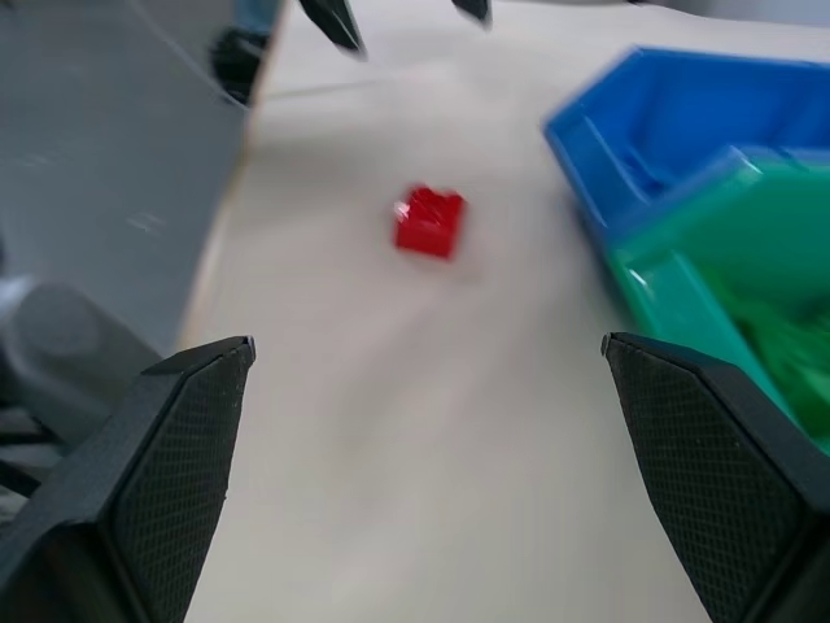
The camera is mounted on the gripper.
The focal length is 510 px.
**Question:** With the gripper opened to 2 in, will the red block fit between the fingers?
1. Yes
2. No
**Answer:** 1.

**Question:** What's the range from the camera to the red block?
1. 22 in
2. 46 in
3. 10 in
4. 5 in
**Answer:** 3.

